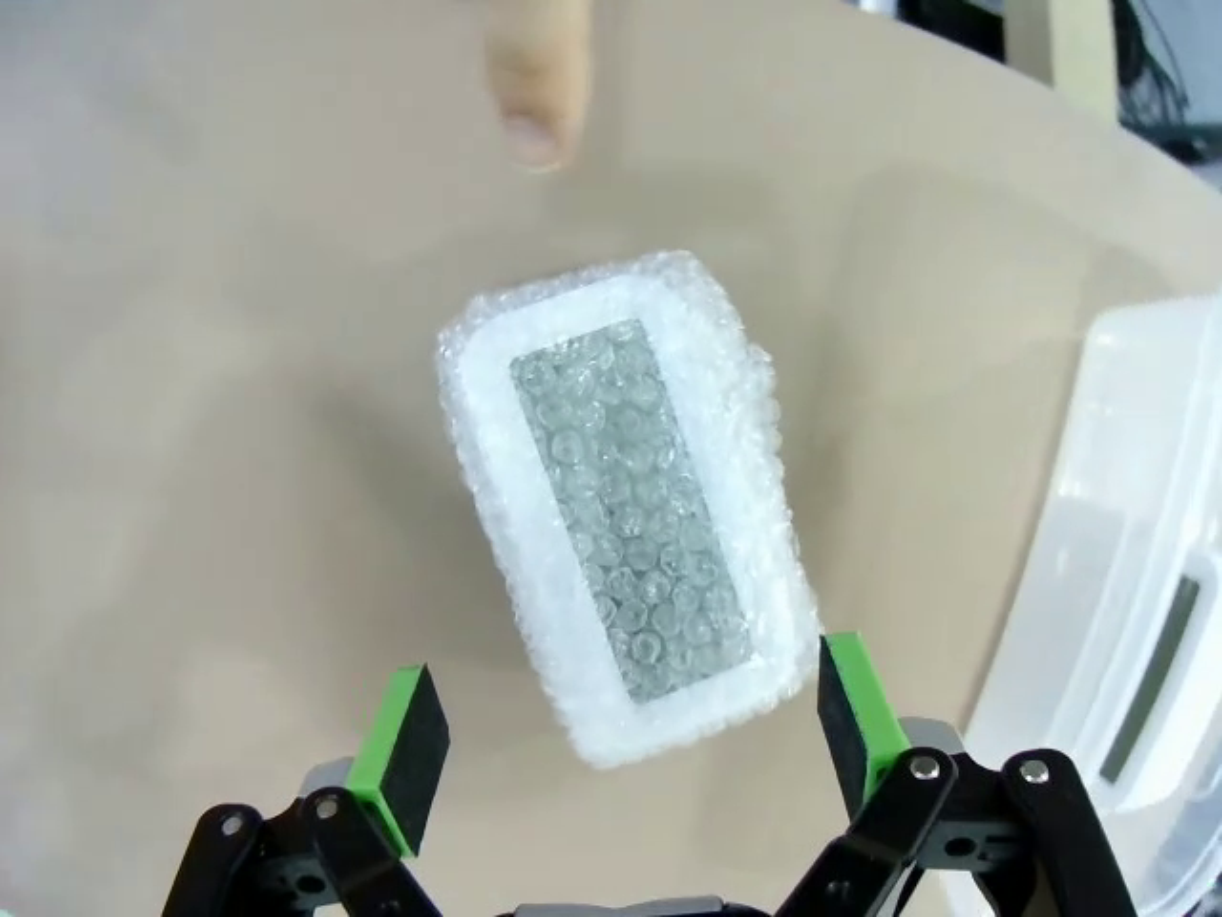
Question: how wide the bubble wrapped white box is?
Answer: 8.5 cm

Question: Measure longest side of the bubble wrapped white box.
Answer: 14.0 cm

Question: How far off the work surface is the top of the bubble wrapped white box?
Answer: 7.1 cm

